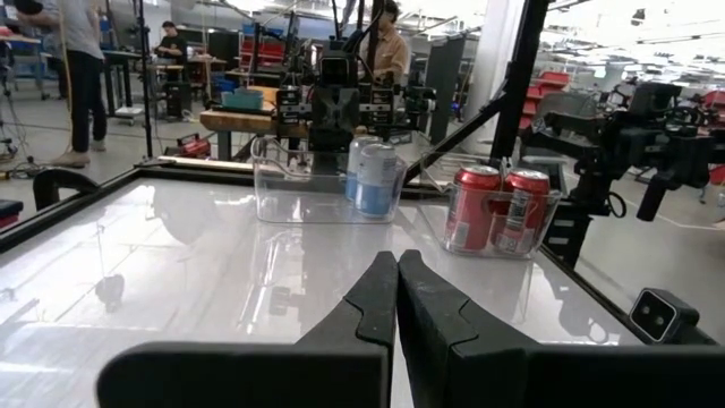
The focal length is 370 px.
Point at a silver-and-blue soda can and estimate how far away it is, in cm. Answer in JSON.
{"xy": [376, 171], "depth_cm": 62.5}
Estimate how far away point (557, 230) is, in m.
0.819
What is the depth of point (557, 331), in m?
0.400
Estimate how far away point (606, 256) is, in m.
2.800
